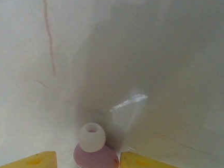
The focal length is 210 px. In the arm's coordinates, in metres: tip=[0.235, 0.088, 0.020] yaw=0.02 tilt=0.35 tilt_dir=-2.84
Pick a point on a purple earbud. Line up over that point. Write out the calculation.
Purple earbud: at (98, 163)
Where the gripper would land: (88, 161)
Gap right in the picture ≈ 0.005 m
Gap up in the picture ≈ 0.002 m
Picture right, in the arm's axes = (cos(yaw), sin(yaw)) = (cos(0.02), sin(0.02)) = (1.000, 0.020)
Picture up, in the arm's axes = (-sin(yaw), cos(yaw)) = (-0.020, 1.000)
Move = gap right × picture right + gap up × picture up = 0.005 × (1.000, 0.020) + 0.002 × (-0.020, 1.000) = (0.005, 0.002) m
Target = tip + move = (0.235, 0.088) + (0.005, 0.002) = (0.240, 0.090) m
Distance to move = √(0.005² + 0.002²) = 0.005 m
Lined up before moving (within 0.02 m)? 0.005 < 0.02, so yes
